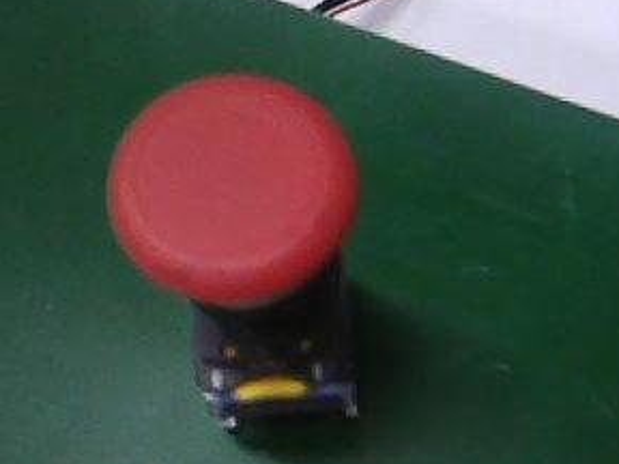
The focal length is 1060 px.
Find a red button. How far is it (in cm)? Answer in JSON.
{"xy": [235, 170], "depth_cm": 16.0}
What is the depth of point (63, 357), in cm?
22.9
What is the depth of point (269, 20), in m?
0.26
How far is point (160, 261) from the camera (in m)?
0.16
